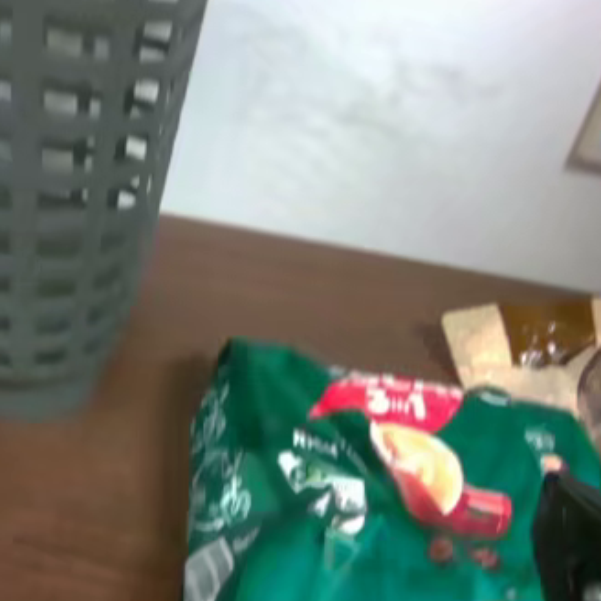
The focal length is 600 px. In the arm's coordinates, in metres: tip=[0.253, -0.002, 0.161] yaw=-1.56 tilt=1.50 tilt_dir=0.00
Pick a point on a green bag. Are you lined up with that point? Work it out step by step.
Green bag: at (367, 475)
Going straight down, the gripper lands: below the picture
Error right in the picture ≈ 0.075 m
Error up in the picture ≈ 0.122 m
Picture right, in the arm's axes = (cos(yaw), sin(yaw)) = (cos(-1.56), sin(-1.56)) = (0.011, -1.000)
Picture up, in the arm's axes = (-sin(yaw), cos(yaw)) = (1.000, 0.011)
Move = error right * picture right + error up * picture up = 0.075 * (0.011, -1.000) + 0.122 * (1.000, 0.011) = (0.123, -0.074) m
Target = tip + move = (0.253, -0.002) + (0.123, -0.074) = (0.376, -0.076) m
Length of the move = sqrt(0.123^2 + (-0.074)^2) = 0.144 m
Lined up (within 0.02 m)? 0.144 >= 0.02, so no
